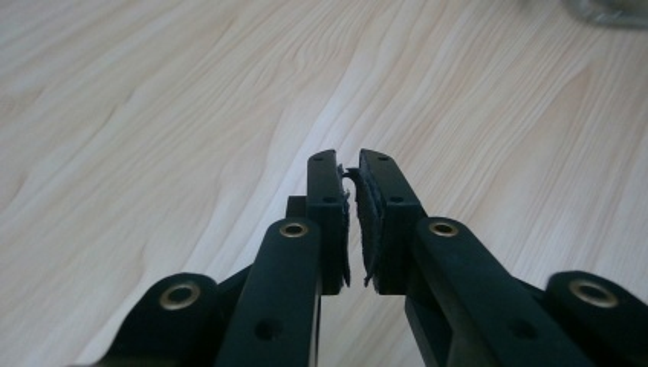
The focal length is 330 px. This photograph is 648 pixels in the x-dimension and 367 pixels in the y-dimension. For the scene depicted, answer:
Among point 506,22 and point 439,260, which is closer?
point 439,260

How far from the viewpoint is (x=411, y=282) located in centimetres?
7.8

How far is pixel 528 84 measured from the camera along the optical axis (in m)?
0.202

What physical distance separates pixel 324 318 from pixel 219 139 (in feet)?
0.386

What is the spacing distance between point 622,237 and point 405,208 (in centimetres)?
14.1

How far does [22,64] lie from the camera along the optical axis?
246 mm

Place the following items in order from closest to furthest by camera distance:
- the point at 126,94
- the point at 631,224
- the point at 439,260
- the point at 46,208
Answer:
1. the point at 439,260
2. the point at 631,224
3. the point at 46,208
4. the point at 126,94

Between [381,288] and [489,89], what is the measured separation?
17.0 centimetres

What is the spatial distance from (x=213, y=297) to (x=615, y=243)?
0.580 feet

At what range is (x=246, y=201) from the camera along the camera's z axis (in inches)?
6.87

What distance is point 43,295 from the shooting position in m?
0.156

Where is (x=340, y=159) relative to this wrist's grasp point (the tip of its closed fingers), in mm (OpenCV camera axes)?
(-1, -15, 72)

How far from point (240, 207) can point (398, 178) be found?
105mm

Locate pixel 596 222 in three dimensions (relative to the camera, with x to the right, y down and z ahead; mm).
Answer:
(129, 18, 155)

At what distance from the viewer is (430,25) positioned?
0.238m

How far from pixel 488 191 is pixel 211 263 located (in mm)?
141

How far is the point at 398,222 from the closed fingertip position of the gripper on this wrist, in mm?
36

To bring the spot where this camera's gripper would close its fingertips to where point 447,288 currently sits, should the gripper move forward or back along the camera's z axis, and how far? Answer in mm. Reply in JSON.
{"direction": "back", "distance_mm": 54}

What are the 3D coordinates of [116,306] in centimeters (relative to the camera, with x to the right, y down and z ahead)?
(-9.5, 5.6, 15.1)

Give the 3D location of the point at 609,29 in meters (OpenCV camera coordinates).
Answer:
(0.192, -0.104, 0.222)

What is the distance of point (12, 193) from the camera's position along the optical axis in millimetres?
187

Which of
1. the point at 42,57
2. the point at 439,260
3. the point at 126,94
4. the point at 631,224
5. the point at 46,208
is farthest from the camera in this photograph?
the point at 42,57

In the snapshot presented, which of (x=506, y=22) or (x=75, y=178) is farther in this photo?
(x=506, y=22)

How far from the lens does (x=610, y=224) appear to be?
0.154 meters

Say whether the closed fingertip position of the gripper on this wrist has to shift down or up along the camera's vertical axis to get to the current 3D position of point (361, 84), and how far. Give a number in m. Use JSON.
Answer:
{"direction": "up", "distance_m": 0.065}

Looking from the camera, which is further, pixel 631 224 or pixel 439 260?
pixel 631 224

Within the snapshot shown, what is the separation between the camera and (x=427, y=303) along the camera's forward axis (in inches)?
2.88
